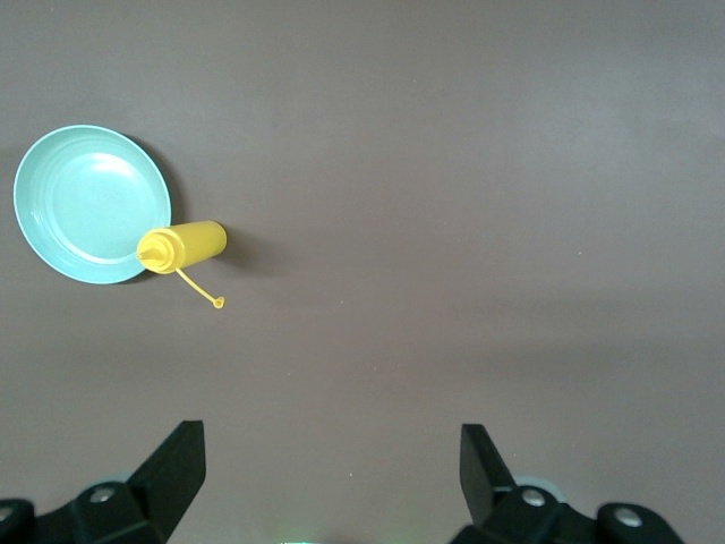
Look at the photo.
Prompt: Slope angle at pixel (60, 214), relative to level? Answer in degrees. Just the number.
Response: 4

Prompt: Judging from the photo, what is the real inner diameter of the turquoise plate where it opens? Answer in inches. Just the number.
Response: 7.2

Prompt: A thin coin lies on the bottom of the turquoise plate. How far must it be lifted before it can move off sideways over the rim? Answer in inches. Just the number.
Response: 0.7

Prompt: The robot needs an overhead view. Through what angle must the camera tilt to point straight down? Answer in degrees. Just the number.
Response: 10

